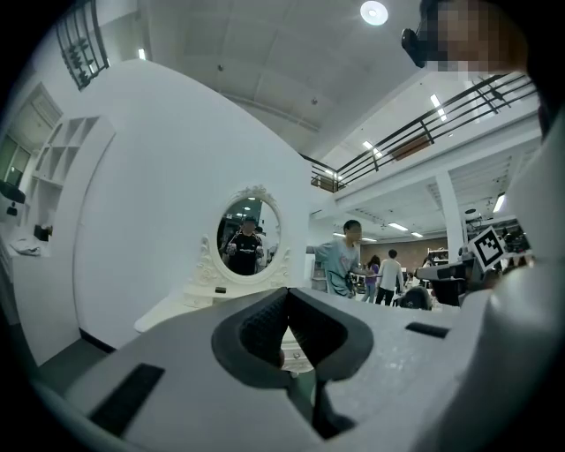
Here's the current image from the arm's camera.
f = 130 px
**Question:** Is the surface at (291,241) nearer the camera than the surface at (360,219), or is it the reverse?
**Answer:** the surface at (291,241)

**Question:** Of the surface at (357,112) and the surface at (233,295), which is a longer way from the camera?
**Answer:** the surface at (357,112)

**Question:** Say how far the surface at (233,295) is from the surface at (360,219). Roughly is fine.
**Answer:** approx. 4.1 metres

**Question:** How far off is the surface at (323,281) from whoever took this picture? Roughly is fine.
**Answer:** approx. 3.7 metres

